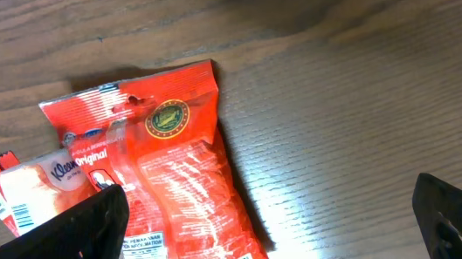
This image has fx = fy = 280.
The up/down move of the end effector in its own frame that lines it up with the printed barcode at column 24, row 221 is six centimetres down.
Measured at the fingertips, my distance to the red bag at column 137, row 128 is twelve centimetres.
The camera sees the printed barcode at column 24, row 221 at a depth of sixteen centimetres.
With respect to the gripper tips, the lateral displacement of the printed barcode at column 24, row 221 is fourteen centimetres to the left.
